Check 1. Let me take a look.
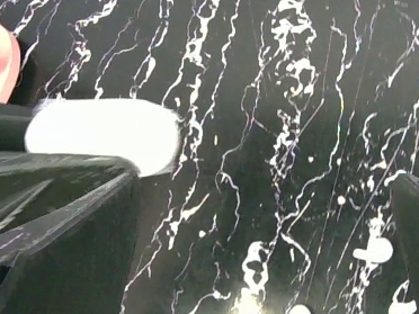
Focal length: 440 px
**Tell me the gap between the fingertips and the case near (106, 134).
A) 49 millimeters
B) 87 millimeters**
B

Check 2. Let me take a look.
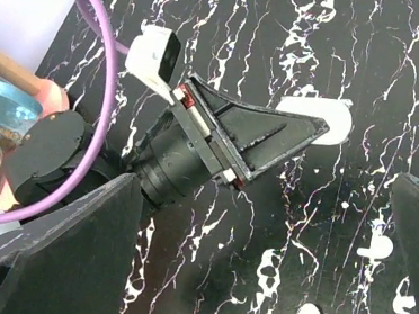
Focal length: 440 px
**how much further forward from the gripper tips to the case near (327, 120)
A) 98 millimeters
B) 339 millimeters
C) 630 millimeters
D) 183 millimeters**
D

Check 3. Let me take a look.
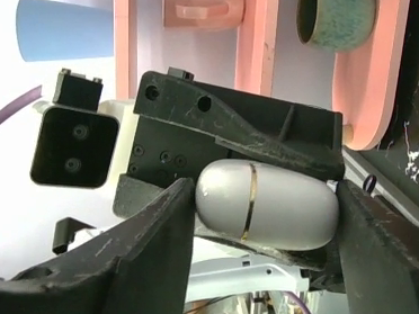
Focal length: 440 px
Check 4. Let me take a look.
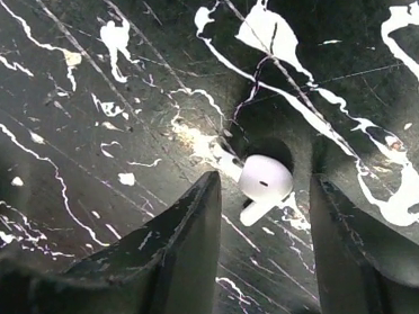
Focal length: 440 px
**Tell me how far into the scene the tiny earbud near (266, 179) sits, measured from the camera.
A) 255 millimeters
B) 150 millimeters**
B

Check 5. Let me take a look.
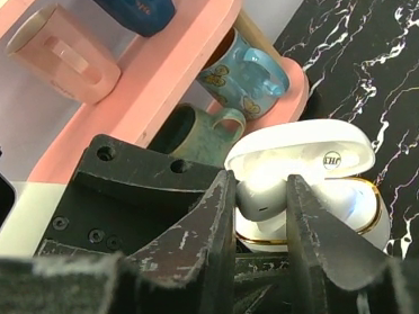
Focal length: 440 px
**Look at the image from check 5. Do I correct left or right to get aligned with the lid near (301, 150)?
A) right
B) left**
A

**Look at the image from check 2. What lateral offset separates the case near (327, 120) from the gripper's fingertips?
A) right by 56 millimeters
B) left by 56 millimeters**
A

